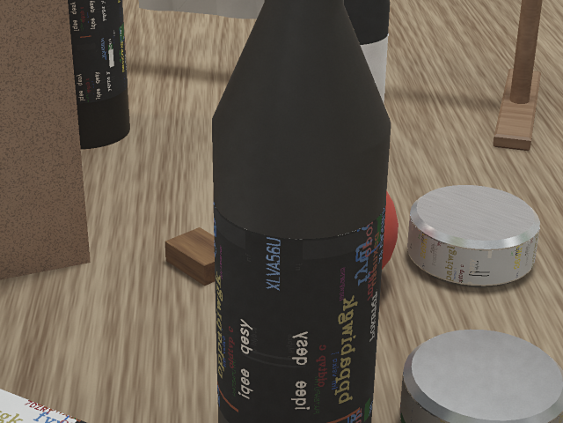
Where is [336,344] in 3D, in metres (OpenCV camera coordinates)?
(0.024, 0.058, 0.462)

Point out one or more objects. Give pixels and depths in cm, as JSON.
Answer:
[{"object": "can", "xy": [472, 235], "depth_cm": 67.0}]

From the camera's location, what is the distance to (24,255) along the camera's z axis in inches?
26.85

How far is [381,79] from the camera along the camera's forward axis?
0.772 m

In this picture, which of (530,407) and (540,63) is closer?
(530,407)

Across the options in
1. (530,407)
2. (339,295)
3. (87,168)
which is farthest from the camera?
(87,168)

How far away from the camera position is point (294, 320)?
0.452 meters

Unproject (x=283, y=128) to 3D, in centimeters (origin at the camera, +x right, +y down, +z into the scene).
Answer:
(0.1, -3.3, 41.5)

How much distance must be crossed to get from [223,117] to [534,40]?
53.0 cm

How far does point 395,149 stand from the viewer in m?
0.865

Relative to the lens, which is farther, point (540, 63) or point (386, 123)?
point (540, 63)

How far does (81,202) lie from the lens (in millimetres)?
681

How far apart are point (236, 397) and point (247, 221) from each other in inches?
3.76

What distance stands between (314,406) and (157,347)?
170 mm

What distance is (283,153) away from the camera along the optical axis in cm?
41.6

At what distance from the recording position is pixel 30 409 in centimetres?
56.9

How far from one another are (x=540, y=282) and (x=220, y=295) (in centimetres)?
29.1

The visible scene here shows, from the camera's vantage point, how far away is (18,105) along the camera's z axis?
636 millimetres
